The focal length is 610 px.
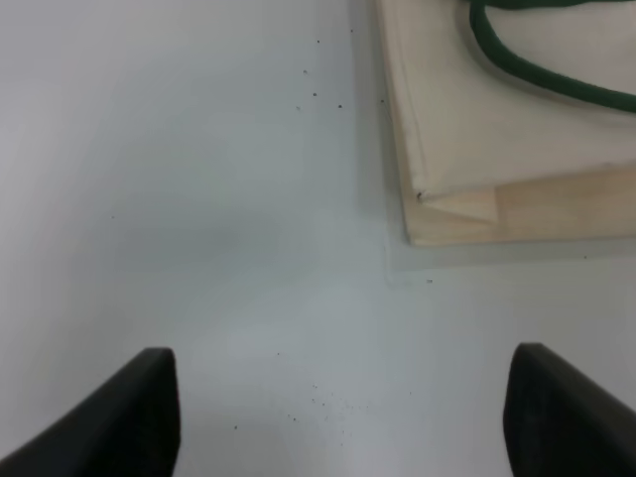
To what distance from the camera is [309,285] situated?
400 mm

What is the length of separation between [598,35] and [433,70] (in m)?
0.135

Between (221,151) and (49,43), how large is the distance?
190 mm

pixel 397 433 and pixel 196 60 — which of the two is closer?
pixel 397 433

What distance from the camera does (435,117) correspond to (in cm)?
41.1

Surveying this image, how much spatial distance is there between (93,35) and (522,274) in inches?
15.21

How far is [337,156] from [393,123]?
4.8 cm

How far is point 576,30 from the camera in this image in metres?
0.470

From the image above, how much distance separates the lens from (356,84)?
45.6cm

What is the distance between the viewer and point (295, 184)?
0.433 metres

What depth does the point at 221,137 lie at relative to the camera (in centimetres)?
43.9

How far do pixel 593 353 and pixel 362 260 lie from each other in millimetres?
153

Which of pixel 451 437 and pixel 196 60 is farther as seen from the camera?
pixel 196 60

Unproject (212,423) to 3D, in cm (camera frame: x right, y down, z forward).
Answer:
(-6.2, 10.9, 36.4)

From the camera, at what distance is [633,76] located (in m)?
0.440

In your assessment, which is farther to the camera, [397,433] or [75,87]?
[75,87]

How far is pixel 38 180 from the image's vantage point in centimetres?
43.9

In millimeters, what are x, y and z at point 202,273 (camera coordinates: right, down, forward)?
(-77, 23, 406)

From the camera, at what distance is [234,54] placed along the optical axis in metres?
0.477

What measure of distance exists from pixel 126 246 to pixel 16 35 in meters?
0.234

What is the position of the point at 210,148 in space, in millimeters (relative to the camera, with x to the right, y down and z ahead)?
(-77, -64, 439)
